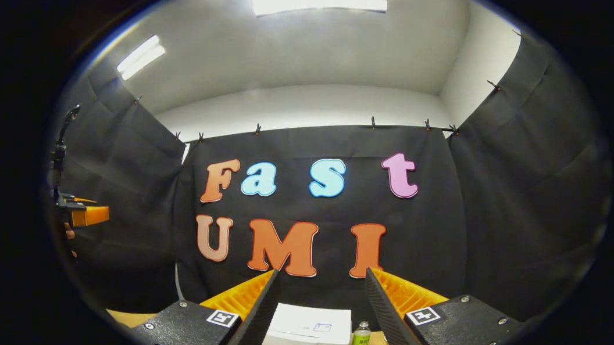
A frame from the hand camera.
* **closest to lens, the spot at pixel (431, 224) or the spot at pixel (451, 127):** the spot at pixel (431, 224)
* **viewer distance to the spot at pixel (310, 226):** 82.2cm
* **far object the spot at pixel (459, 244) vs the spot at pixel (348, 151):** the spot at pixel (348, 151)
